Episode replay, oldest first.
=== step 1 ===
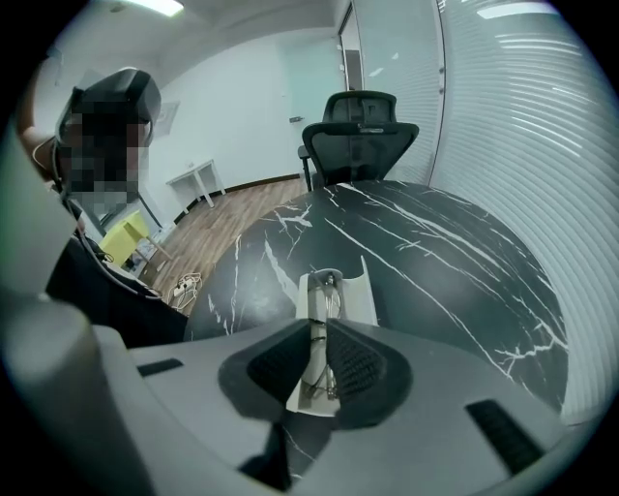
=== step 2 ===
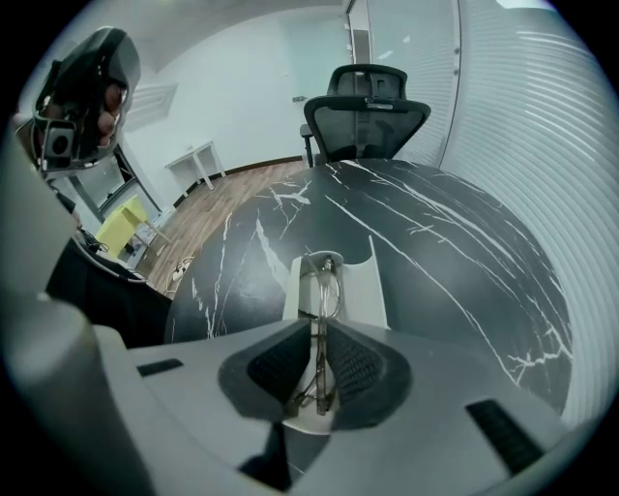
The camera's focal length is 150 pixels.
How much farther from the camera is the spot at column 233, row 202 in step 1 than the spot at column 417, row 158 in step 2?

1405 millimeters.

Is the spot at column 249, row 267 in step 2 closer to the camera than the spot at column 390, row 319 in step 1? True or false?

False.

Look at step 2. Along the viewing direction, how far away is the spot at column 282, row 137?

1925 millimeters.

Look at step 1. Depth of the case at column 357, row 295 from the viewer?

176 millimeters.

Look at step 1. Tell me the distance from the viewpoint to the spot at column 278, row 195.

2010 millimeters.

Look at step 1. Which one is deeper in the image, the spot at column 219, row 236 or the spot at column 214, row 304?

The spot at column 219, row 236.

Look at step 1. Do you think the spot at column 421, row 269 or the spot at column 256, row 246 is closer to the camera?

The spot at column 421, row 269.

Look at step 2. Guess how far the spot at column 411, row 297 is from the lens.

142 millimeters.

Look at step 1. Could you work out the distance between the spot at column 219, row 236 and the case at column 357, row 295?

1726 millimeters.

